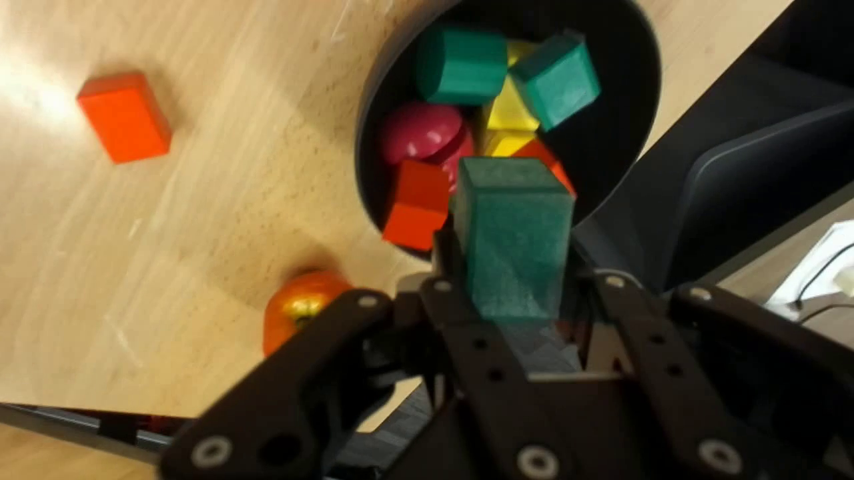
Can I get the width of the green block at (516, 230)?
about 1.3 in
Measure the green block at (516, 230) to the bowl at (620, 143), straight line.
about 7.2 in
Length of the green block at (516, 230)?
about 2.1 in
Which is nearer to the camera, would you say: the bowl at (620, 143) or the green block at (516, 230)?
the green block
